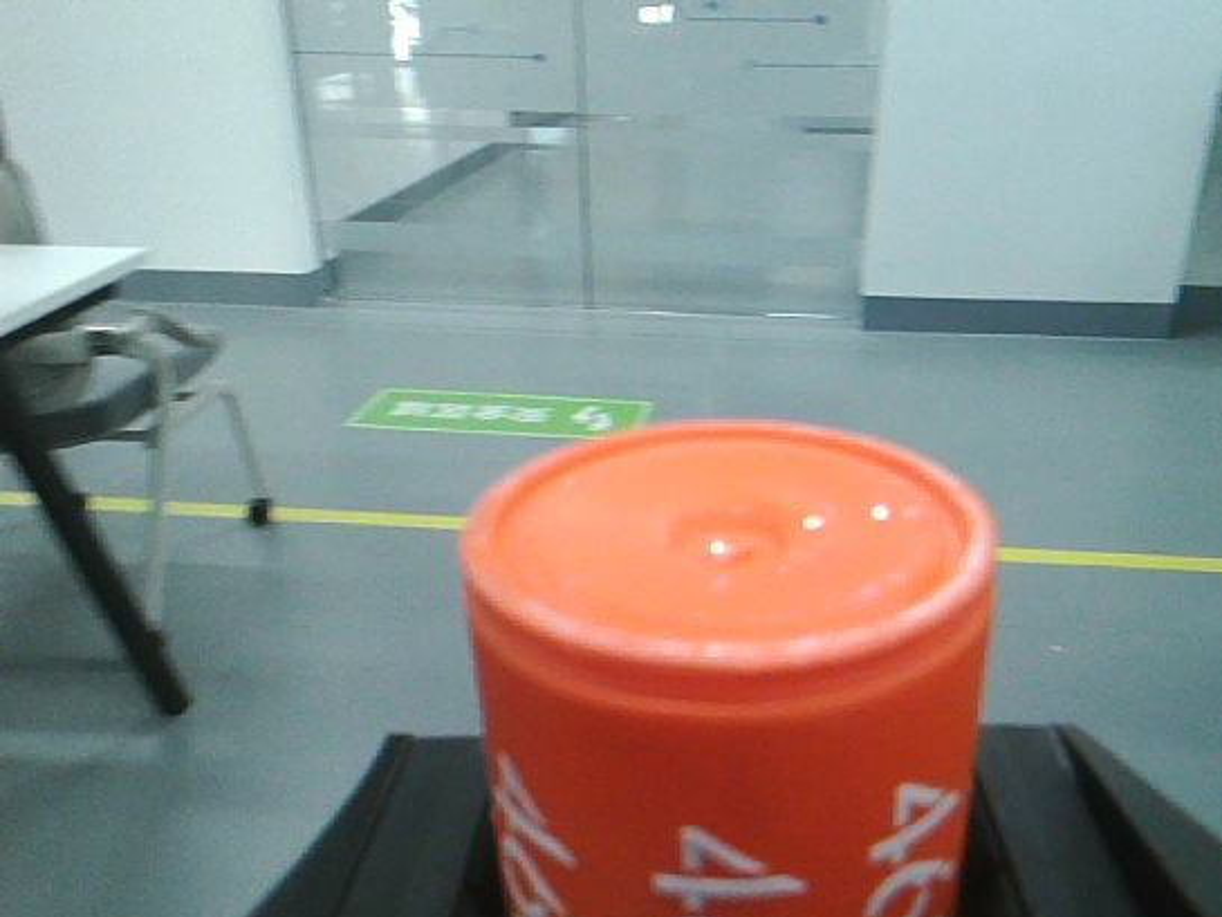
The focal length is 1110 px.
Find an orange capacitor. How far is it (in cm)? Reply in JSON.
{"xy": [729, 738], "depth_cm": 7.6}
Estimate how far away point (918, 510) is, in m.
0.094
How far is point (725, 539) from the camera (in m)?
0.090
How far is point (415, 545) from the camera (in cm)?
224.6
